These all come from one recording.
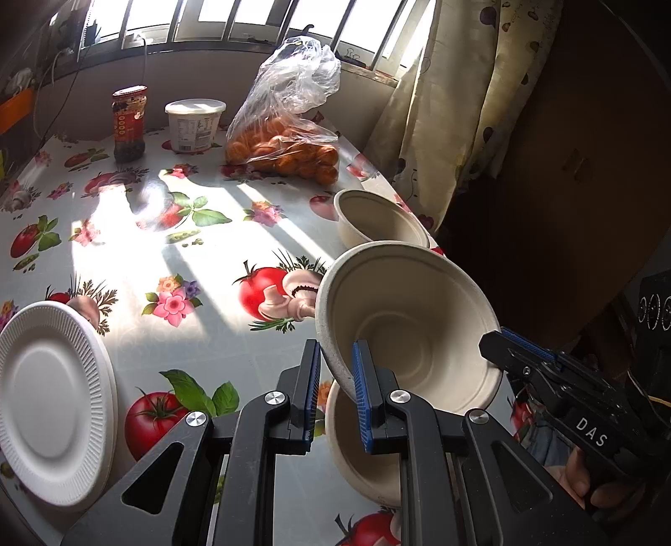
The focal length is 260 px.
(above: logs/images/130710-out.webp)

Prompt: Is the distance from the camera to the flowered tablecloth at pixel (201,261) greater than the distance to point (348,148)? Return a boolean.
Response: False

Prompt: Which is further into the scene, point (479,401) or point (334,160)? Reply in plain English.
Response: My answer is point (334,160).

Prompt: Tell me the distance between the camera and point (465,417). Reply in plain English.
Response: Estimated at 6.6 cm.

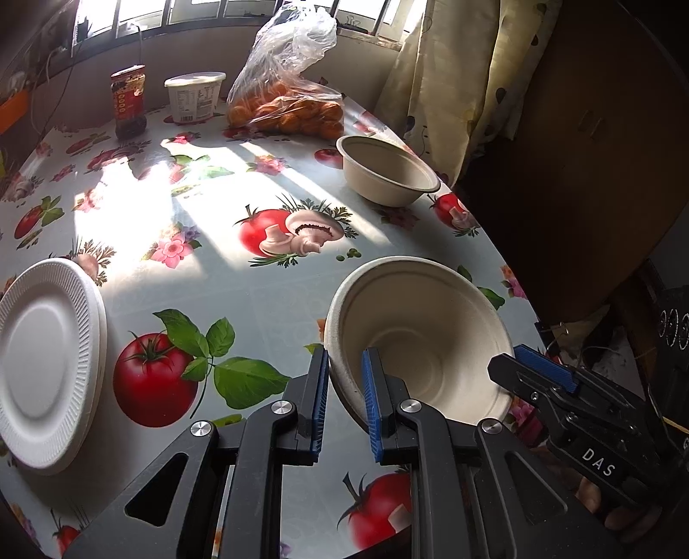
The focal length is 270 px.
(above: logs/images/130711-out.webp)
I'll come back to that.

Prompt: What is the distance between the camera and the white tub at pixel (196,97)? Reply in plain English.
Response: I'd estimate 31.6 cm.

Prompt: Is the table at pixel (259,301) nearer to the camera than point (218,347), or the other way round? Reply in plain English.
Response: It's point (218,347).

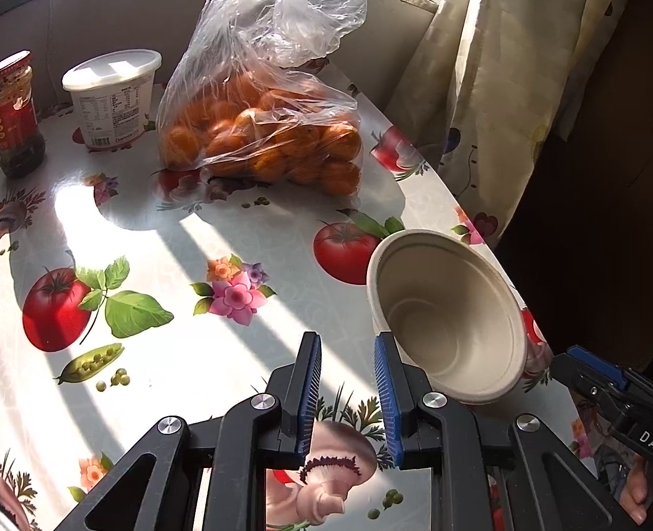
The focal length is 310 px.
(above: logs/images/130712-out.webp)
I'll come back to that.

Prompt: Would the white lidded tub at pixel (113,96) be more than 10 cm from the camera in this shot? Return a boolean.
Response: True

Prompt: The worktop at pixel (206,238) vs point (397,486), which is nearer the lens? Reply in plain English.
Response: That would be point (397,486).

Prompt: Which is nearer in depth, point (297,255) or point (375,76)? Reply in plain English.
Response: Looks like point (297,255).

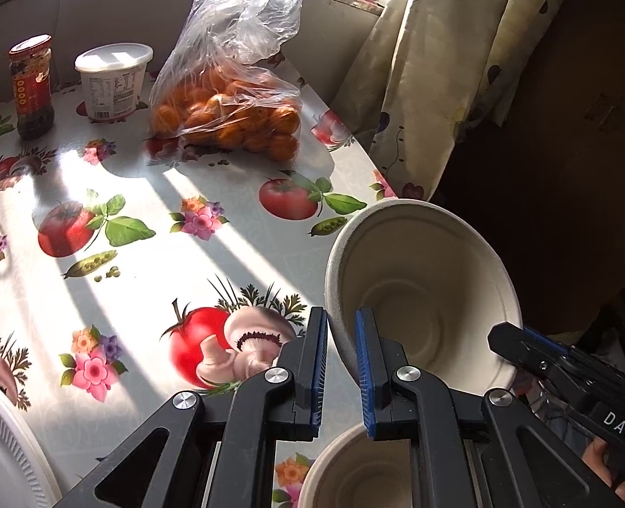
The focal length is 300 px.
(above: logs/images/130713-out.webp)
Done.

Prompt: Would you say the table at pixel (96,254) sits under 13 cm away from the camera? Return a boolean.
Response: False

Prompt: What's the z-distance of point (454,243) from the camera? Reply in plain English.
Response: Its depth is about 18.3 cm.

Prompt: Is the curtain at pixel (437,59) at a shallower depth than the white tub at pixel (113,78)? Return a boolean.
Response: False

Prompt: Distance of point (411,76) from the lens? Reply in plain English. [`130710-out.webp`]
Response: 51.8 cm from the camera.

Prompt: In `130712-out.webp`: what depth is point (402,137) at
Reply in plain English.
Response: It's 33.9 cm away.

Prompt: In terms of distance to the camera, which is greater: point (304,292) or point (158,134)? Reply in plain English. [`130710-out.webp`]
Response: The farther one is point (158,134).

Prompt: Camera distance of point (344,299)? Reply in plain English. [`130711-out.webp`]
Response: Estimated at 14.5 cm.

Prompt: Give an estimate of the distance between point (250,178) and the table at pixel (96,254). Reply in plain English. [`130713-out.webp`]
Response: Just about 19.2 cm.

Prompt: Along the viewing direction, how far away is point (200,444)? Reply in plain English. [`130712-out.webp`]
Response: Roughly 6.6 cm.

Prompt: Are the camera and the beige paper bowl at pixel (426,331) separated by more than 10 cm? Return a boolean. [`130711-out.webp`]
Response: True

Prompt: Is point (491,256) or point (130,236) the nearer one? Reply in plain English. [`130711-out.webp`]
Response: Point (130,236) is closer to the camera.

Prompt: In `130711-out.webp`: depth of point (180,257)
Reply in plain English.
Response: About 19.7 cm.

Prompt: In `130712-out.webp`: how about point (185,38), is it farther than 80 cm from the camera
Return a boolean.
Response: False

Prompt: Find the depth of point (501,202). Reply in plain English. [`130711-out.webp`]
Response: I'd estimate 82.5 cm.

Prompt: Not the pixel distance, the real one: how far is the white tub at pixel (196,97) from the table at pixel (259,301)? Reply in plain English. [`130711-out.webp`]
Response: The distance is about 40.9 cm.

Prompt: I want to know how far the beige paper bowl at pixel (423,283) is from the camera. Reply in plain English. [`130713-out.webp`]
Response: 19.4 cm.

